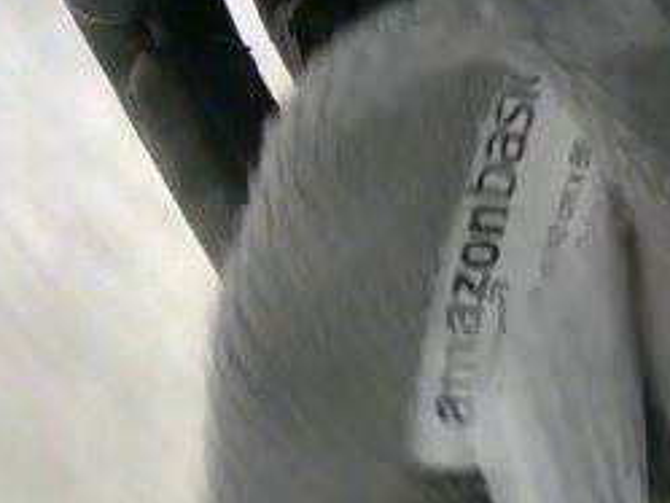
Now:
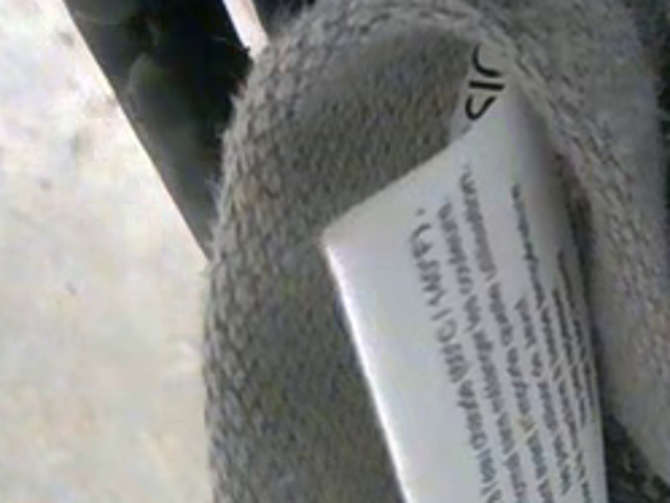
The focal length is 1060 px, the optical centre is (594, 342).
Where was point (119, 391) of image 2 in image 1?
out of view
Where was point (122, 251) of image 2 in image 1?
[77, 350]
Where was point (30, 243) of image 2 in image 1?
out of view
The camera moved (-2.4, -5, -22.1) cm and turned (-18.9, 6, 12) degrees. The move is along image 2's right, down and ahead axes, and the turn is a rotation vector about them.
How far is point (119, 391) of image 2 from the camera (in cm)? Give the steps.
In image 1: out of view, so can't triangulate
Depth by eye ≈ 74.2 cm
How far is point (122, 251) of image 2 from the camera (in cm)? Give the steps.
In image 1: (77, 350)
Lens distortion: small
With the camera's turn undone = (77, 350) rotated by (18.9, -6, -12) degrees = (-115, 114)
Disparity in x = -115 − 122 = -237 px
Pixels from centre = -115 − 594 = -709 px
Depth = (focal length × move right − pixels from centre × move ahead) / disparity = (1060 × (-2.4) − (-709) × (-22.1)) / (-237) = (-2544 − 15668.9) / (-237) = -18212.9 / (-237) = 76.8 cm
